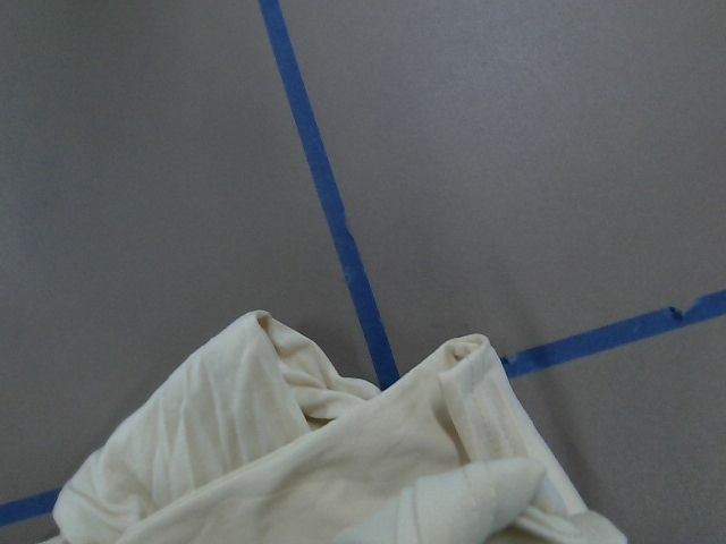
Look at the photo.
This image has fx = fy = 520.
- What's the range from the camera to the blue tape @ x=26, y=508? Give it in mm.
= 264
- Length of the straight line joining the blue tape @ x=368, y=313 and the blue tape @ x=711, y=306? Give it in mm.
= 149
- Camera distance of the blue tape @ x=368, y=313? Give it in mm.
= 247
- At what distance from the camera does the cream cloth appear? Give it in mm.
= 236
